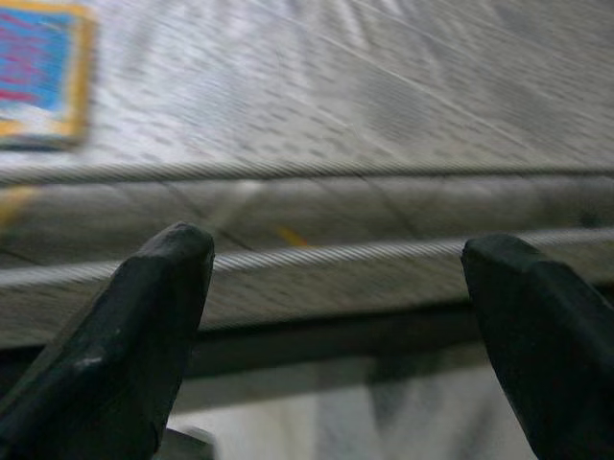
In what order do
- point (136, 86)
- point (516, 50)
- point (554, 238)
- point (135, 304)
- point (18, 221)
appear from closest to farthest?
point (135, 304) < point (18, 221) < point (136, 86) < point (554, 238) < point (516, 50)

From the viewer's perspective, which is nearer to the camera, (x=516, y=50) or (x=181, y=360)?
(x=181, y=360)

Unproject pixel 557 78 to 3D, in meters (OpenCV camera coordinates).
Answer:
(0.276, -0.162, 0.428)

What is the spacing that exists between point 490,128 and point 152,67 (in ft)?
0.996

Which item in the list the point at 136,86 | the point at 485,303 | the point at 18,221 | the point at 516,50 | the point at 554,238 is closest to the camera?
the point at 485,303

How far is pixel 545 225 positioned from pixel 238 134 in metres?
0.287

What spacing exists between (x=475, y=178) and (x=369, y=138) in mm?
93

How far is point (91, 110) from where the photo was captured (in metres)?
0.290

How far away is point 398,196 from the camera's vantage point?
0.304 metres

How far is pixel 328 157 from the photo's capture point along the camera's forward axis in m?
0.299

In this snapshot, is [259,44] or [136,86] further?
[259,44]

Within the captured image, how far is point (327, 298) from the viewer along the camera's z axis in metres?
0.389

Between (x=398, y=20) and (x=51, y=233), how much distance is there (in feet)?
1.339

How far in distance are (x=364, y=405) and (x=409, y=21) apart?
0.540 meters

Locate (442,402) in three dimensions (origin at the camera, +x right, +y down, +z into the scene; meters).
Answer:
(0.221, 0.288, 0.633)

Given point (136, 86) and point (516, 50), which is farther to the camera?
point (516, 50)

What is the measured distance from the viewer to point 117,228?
0.265 metres

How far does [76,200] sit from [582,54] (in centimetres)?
56.6

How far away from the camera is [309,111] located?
12.87 inches

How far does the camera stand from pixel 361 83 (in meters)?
0.360

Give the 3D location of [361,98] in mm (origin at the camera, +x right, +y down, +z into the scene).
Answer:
(49, -114, 348)

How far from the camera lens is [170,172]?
267 millimetres

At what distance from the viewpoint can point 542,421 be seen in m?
0.071
